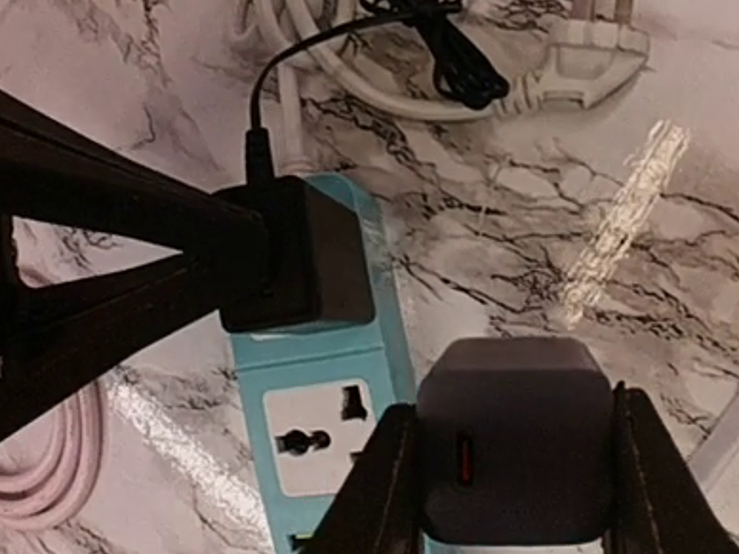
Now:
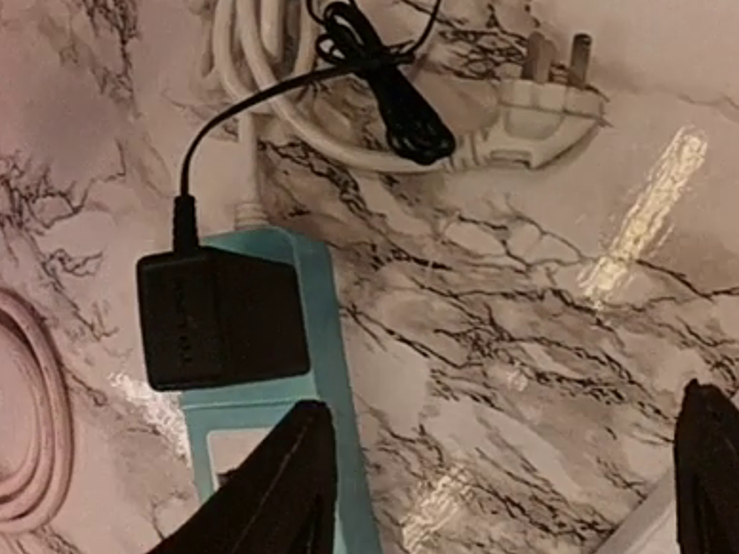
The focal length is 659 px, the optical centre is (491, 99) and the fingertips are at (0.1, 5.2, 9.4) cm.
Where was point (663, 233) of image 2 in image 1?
[710, 169]
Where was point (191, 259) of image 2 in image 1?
[270, 191]
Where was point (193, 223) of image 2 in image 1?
[268, 155]
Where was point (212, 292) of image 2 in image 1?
[296, 222]
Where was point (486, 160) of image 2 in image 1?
[539, 101]
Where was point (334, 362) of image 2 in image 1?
[392, 314]
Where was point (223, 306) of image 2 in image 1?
[307, 238]
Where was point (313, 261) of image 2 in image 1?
[369, 210]
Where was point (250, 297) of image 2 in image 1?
[327, 233]
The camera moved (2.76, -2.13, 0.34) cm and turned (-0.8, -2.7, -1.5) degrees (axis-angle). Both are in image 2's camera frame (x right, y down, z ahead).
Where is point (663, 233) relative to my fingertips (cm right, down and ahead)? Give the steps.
Same point in image 1: (710, 169)
Lens distortion: small
Without the rotation = (710, 169) rotated by (0.8, 2.7, 1.5) degrees = (743, 167)
Disparity in x = 743 - 663 = 80 px
Pixels from centre = 743 - 491 = 252 px
Depth = (focal length * move right - pixels from centre * move ahead) / disparity = (659 * 2.76 - 252 * 0.34) / 80 = (1818.84 - 85.68) / 80 = 1733.16 / 80 = 21.7 cm
Right of the camera ~ 5.9 cm
Down from the camera ~ 4.5 cm
From the fingertips = (right, down, depth) - fingertips = (5.9, 4.5, 21.7) - (0.1, 5.2, 9.4) = (5.8, -0.7, 12.3) cm
Between the fingers? no
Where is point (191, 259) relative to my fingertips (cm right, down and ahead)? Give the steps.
Same point in image 1: (270, 191)
Lens distortion: too large to triangulate
Estimated depth ~ 15.1 cm
Right of the camera ~ -7.5 cm
Down from the camera ~ 4.0 cm
From the fingertips = (right, down, depth) - fingertips = (-7.5, 4.0, 15.1) - (0.1, 5.2, 9.4) = (-7.6, -1.2, 5.7) cm
Between the fingers? no
